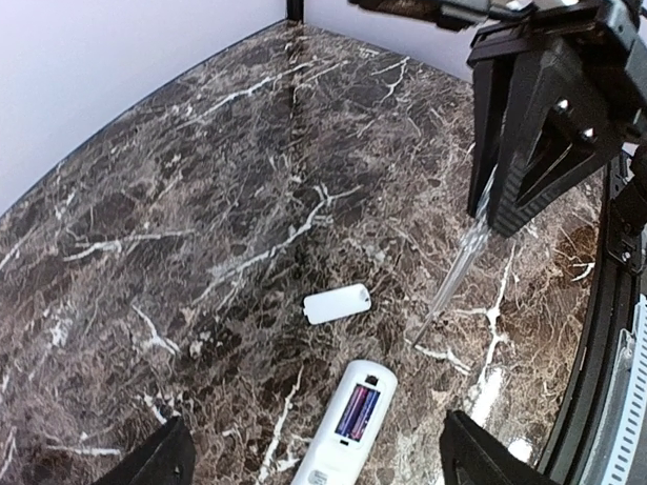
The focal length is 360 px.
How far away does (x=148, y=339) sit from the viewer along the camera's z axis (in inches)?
12.09

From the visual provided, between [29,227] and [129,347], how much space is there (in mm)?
248

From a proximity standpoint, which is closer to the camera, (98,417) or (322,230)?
(98,417)

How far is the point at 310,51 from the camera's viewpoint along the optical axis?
61.0 cm

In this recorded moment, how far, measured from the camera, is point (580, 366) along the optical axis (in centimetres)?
30.4

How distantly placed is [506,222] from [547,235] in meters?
0.32

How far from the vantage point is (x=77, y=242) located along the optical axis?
36.1cm

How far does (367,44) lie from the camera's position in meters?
0.64

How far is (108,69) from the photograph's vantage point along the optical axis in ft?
1.49

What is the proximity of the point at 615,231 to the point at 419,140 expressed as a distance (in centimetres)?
31.7

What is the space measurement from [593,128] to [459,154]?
35.3 cm

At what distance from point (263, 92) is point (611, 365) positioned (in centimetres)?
60.2

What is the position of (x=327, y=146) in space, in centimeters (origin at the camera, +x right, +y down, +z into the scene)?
(0.6, -12.4, 45.8)

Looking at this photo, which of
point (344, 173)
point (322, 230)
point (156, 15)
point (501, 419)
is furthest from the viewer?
point (156, 15)

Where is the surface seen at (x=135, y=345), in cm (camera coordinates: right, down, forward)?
(-17.9, 9.8, 30.2)

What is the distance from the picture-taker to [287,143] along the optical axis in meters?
0.46

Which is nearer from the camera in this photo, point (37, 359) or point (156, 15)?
point (37, 359)

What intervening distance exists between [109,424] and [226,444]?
11.2 cm

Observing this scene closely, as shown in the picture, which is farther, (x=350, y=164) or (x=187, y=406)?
(x=350, y=164)

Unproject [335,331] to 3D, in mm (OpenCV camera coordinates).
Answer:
(11, 81, 323)

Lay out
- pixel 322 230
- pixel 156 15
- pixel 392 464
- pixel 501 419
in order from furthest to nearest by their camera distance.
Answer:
pixel 156 15 > pixel 322 230 > pixel 501 419 > pixel 392 464

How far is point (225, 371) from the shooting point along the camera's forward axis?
29.7cm

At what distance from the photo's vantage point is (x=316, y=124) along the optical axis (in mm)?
482
